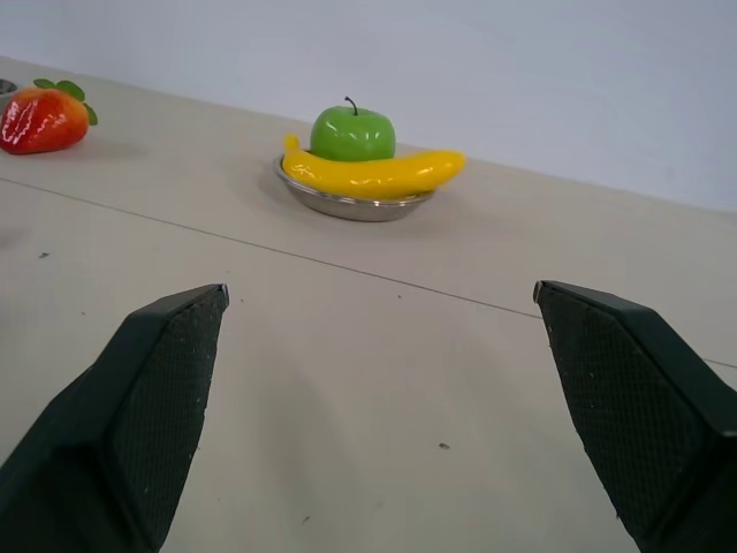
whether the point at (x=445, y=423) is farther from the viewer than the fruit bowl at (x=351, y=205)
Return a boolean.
false

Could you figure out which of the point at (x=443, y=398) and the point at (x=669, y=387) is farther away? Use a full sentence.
Checking the point at (x=443, y=398) against the point at (x=669, y=387), the farther from the camera turns out to be the point at (x=443, y=398).

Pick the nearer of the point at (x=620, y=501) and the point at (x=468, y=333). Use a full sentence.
Of the point at (x=620, y=501) and the point at (x=468, y=333), the shallower in depth is the point at (x=620, y=501).

